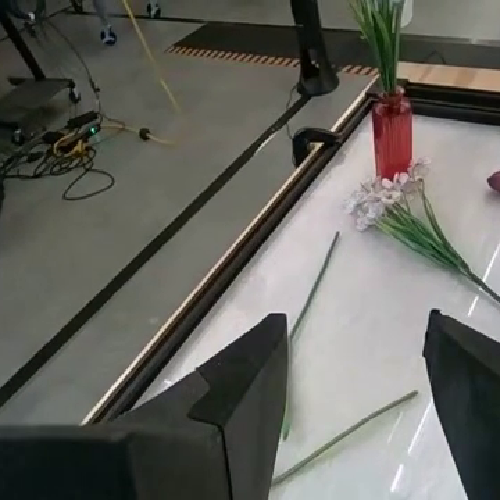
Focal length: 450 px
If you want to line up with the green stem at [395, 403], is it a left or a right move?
Right

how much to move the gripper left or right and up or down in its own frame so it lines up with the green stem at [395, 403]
Right by 6.2 centimeters, then down by 22.3 centimeters

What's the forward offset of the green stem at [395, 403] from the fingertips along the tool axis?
25.6 centimeters

